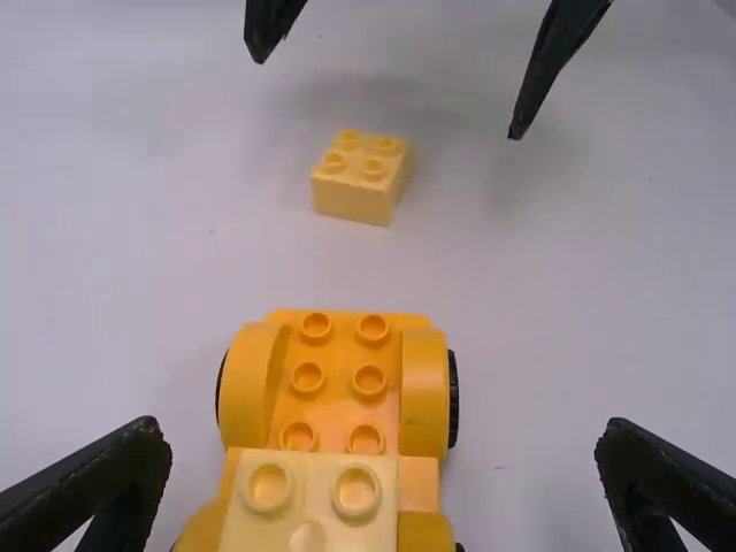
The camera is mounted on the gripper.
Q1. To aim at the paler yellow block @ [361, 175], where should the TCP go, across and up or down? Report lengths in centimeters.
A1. Left by 1cm, up by 3cm.

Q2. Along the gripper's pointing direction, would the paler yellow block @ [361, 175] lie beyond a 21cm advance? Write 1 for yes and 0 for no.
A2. 0

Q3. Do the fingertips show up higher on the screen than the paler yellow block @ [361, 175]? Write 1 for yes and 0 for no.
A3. 0.

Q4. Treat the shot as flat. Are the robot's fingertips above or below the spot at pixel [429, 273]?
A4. Below.

